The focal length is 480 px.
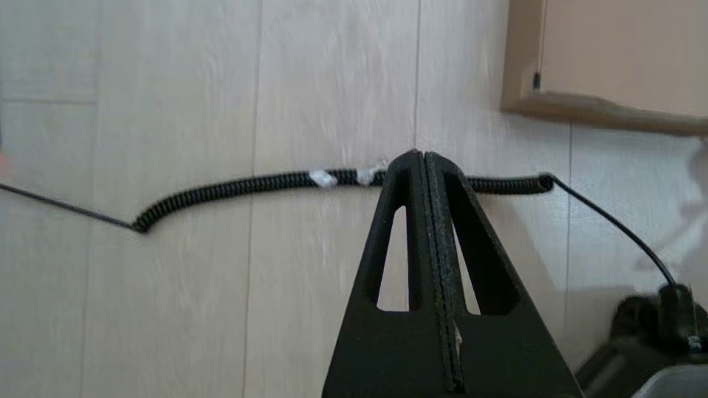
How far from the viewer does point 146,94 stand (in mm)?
651

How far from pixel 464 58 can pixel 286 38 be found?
24.0 centimetres

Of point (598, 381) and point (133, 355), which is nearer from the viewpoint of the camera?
point (598, 381)

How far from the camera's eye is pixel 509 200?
62.5 centimetres

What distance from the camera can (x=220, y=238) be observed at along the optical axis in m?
0.65

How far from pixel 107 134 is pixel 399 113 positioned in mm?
389

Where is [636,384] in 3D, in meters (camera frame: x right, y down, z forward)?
(0.221, 0.145, 0.364)

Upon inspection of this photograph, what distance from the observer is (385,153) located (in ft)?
2.08

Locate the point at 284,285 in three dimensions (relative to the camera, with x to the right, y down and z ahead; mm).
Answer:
(-91, 114, 642)

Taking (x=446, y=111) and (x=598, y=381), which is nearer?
(x=598, y=381)

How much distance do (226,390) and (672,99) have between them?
705mm

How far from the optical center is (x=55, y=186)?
65.6 centimetres

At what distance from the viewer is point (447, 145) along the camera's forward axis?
0.63 meters

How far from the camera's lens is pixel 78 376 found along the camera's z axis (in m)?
0.66

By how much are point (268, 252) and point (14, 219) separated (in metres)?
0.34

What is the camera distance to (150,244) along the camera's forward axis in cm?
65.1

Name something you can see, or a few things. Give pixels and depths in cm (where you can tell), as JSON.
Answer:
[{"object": "black coiled cable", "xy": [241, 185]}, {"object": "open brown cardboard shoebox", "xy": [602, 108], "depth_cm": 52.9}]
